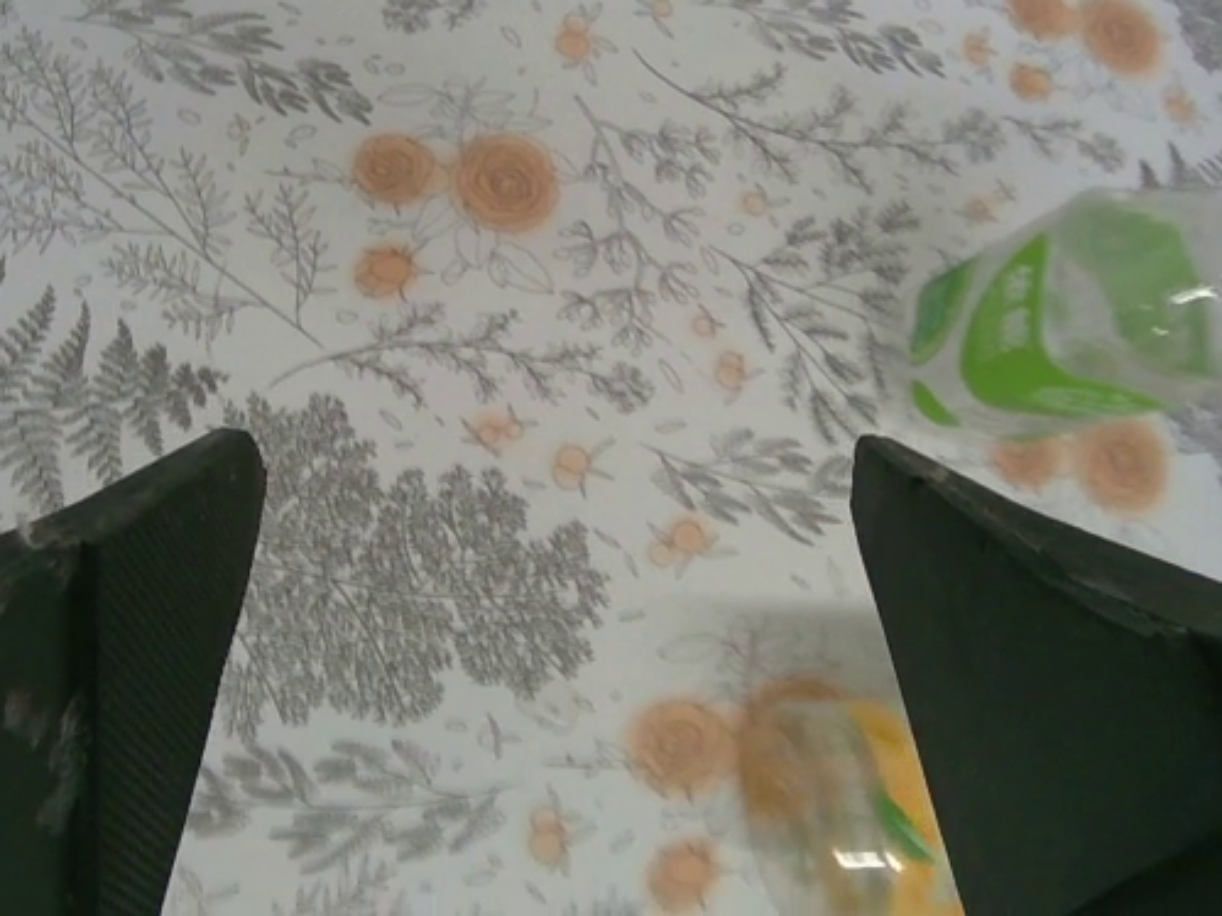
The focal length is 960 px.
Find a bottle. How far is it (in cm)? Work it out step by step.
Location: (1132, 302)
Opposite edges: (1109, 192), (1137, 413)
Span in pixels = sqrt((1137 - 1109)^2 + (413 - 192)^2) = 223 px
Real span ≈ 6.4 cm
Distance = focal length * real span / span in pixels = 960 * 6.4 / 223 = 27.6 cm
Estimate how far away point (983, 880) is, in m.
0.104
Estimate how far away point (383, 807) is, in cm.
29.4
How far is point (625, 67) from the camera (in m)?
0.377
